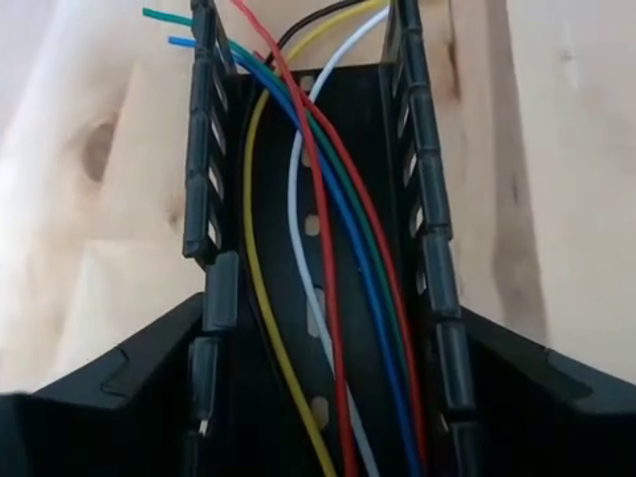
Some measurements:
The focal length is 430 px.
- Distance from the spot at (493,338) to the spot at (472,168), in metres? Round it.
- 0.05 m
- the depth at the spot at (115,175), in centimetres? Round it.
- 13 cm
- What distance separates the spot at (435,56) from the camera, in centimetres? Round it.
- 13 cm
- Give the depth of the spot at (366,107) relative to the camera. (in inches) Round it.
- 5 in
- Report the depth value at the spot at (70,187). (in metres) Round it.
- 0.13 m
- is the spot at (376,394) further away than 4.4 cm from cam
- Yes
